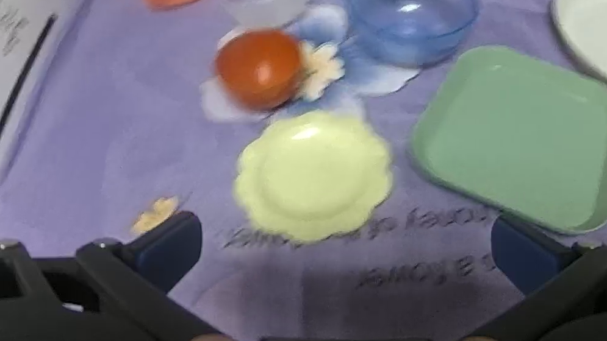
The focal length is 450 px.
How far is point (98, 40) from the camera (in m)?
0.400
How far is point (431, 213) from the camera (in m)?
0.268
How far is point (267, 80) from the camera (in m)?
0.312
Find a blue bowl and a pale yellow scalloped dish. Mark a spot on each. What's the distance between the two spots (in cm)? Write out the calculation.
Blue bowl: pixel (412, 13), depth ≈ 40.8 cm
Pale yellow scalloped dish: pixel (314, 176), depth ≈ 28.8 cm
Offset in the image plane ≈ 15.4 cm
Depth offset = 40.8 − 28.8 = 12.0 cm
Distance = √(offset in the image plane² + depth offset²) = √(15.4² + 12.0²) = 19.5 cm
